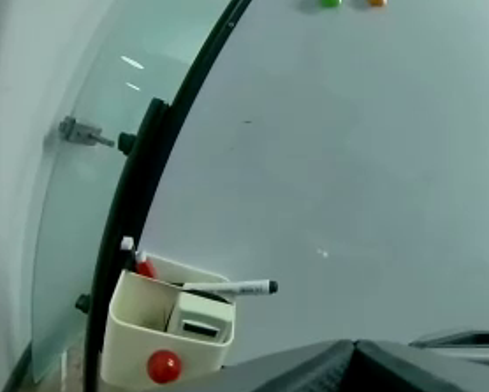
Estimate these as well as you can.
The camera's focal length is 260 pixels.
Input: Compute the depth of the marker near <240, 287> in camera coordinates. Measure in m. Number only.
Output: 0.293
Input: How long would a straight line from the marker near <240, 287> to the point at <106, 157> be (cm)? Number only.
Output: 110.9
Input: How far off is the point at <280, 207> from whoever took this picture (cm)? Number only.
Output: 34.4
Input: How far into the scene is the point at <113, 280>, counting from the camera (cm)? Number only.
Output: 31.7
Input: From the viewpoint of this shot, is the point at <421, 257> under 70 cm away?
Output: Yes.
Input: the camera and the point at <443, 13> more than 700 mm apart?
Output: No.
